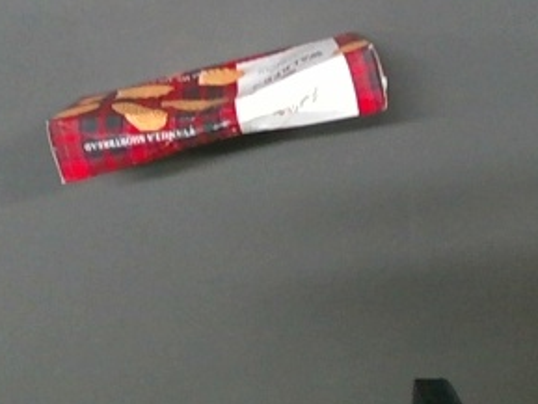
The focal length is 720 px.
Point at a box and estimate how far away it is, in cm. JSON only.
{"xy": [216, 105], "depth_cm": 45.0}
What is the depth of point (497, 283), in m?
0.568
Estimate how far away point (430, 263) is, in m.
0.566
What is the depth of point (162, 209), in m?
0.565
